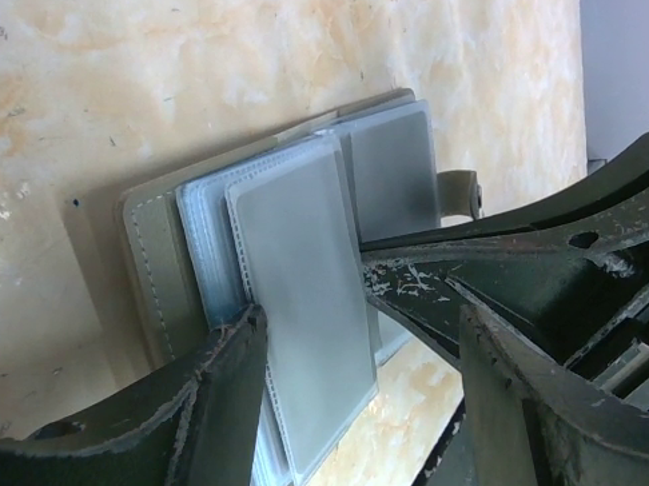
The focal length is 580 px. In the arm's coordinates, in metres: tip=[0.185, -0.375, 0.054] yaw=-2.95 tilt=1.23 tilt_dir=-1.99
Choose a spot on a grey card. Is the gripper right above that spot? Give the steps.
Grey card: pixel (302, 286)
Going straight down, the gripper lands at: (243, 309)
Error right in the picture ≈ 0.009 m
Error up in the picture ≈ 0.008 m
Picture right, in the arm's axes = (cos(yaw), sin(yaw)) = (cos(-2.95), sin(-2.95)) = (-0.982, -0.190)
Picture up, in the arm's axes = (-sin(yaw), cos(yaw)) = (0.190, -0.982)
Move = error right · picture right + error up · picture up = 0.009 · (-0.982, -0.190) + 0.008 · (0.190, -0.982) = (-0.007, -0.010) m
Target = tip + move = (0.185, -0.375) + (-0.007, -0.010) = (0.178, -0.385) m
Length of the move = √((-0.007)² + (-0.010)²) = 0.012 m
Lined up (within 0.02 m)? 0.012 < 0.02, so yes
